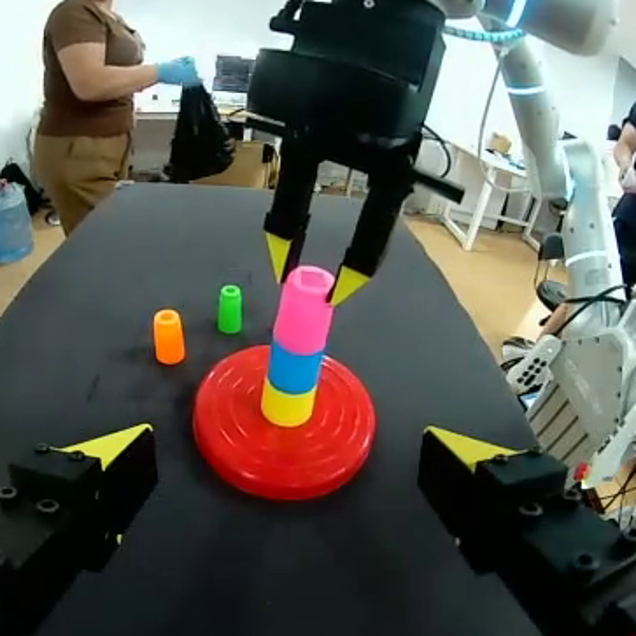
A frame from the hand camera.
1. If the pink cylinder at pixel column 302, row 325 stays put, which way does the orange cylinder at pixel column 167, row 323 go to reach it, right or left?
right
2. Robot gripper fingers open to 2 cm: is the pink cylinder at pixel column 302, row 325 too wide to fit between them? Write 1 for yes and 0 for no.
1
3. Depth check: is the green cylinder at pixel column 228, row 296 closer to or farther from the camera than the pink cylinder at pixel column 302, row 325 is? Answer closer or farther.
farther
